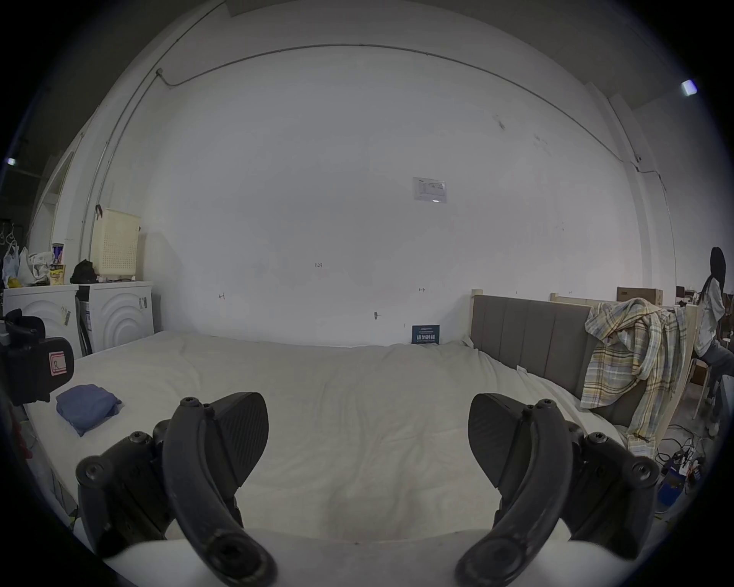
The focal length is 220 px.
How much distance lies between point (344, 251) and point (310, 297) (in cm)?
32.5

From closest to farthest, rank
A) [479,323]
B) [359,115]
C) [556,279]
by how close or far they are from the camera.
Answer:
[479,323] < [359,115] < [556,279]

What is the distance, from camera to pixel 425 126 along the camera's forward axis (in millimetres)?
1200

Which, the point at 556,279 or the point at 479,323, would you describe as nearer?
the point at 479,323

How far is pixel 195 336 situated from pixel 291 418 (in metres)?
0.994

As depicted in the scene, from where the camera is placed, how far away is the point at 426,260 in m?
1.252

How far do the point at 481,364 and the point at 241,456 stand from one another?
96.2 centimetres

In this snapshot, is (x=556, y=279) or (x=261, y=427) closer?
(x=261, y=427)

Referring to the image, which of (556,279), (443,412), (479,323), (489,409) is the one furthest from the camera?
(556,279)

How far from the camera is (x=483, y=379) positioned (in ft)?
2.242

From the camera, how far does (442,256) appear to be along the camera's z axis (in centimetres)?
125.7

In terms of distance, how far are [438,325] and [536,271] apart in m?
0.920

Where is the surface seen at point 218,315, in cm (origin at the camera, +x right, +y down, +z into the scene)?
(-94.7, 13.7, 118.0)

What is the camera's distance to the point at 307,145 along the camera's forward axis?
1.169 metres

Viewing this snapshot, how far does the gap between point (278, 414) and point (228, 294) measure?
0.990 metres

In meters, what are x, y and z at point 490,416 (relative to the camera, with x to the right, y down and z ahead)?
(0.055, 0.055, 0.077)

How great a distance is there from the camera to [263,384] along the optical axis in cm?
63.4

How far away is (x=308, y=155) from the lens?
1.175 meters

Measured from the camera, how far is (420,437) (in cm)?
42.3

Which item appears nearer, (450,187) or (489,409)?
(489,409)

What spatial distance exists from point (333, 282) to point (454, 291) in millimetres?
735

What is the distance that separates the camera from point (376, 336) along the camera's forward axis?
124.6 centimetres

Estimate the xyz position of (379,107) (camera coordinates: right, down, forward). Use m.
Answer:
(0.086, -1.329, 1.173)
